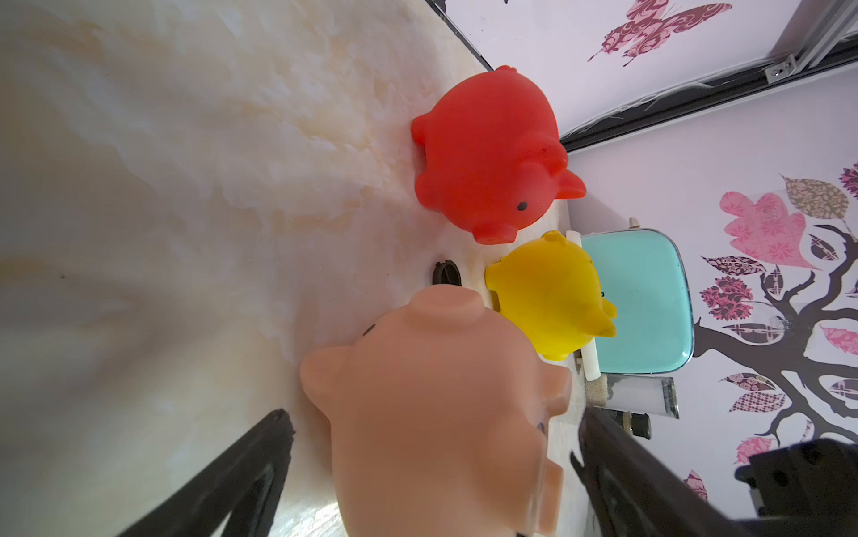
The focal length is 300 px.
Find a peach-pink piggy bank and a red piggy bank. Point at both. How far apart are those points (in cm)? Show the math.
Peach-pink piggy bank: pixel (439, 398), depth ≈ 10.4 cm
Red piggy bank: pixel (493, 180), depth ≈ 19.8 cm
Difference across the image ≈ 10.1 cm
Depth difference = 19.8 - 10.4 = 9.4 cm
Total distance = sqrt(difference across the image^2 + depth difference^2) = sqrt(10.1^2 + 9.4^2) = 13.8 cm
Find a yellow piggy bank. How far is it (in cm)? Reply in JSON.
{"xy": [543, 280], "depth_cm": 28.5}
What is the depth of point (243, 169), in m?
0.136
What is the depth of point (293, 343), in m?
0.145
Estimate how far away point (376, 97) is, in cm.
21.7
